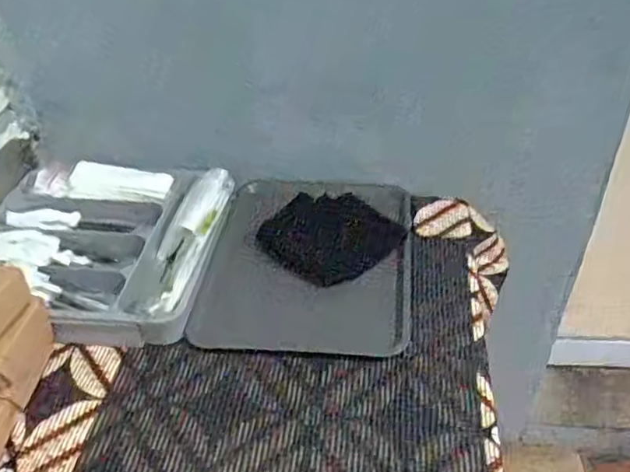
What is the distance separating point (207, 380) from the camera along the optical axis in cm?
72.6

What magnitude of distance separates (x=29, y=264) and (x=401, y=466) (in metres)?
0.563

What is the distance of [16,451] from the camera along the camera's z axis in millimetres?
689

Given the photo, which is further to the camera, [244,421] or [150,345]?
[150,345]

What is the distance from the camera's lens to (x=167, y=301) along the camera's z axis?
76.7cm

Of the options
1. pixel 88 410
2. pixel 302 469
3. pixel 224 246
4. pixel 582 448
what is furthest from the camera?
pixel 582 448

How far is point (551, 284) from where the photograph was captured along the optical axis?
1276 millimetres

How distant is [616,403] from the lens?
5.710 ft

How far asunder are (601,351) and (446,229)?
100.3 cm

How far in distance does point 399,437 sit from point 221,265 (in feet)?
1.200

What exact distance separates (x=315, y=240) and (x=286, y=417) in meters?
0.301

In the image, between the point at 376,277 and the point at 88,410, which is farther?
the point at 376,277

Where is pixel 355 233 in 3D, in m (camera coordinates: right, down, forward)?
(0.062, -0.004, 0.922)

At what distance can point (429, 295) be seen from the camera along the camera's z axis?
0.930m

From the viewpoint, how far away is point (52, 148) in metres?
1.098

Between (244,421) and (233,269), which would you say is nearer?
(244,421)

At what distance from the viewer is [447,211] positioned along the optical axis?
39.25 inches

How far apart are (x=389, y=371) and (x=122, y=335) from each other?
346 mm

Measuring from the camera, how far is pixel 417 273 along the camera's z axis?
0.930 meters

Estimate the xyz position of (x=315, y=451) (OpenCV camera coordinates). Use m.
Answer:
(0.001, 0.233, 0.657)

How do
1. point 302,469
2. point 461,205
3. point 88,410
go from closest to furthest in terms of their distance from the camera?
point 302,469
point 88,410
point 461,205

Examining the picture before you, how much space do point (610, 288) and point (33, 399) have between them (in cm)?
140.2

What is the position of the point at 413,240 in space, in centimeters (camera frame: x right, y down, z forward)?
(15.2, 0.7, 93.1)
